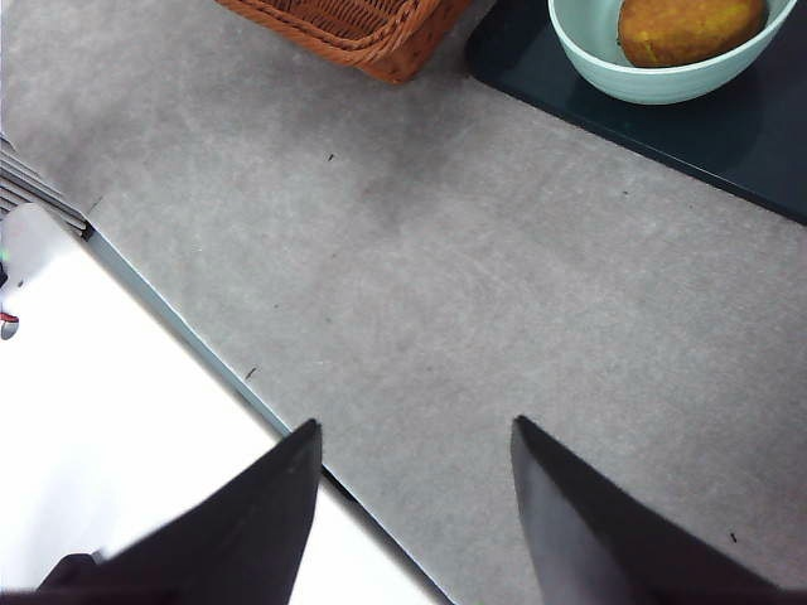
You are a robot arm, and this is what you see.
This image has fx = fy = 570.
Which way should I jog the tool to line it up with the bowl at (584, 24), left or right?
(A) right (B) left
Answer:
A
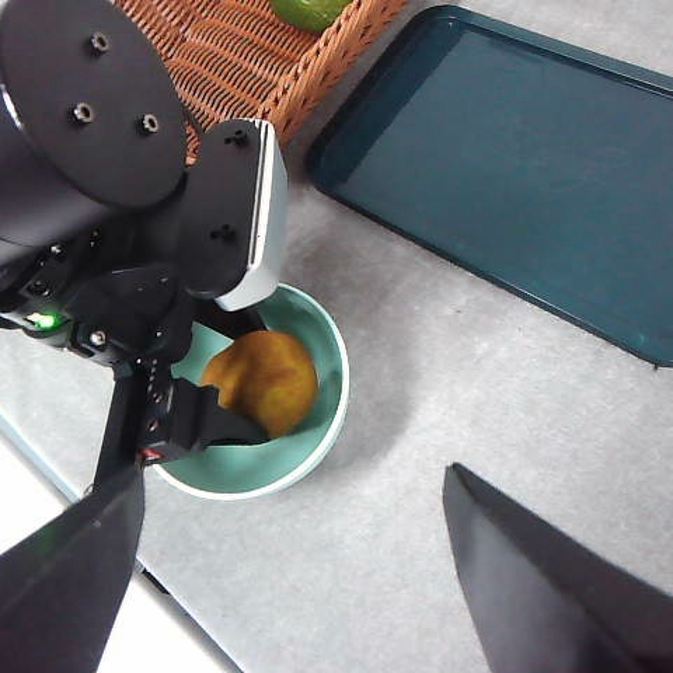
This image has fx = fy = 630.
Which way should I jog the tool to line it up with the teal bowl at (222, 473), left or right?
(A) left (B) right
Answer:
A
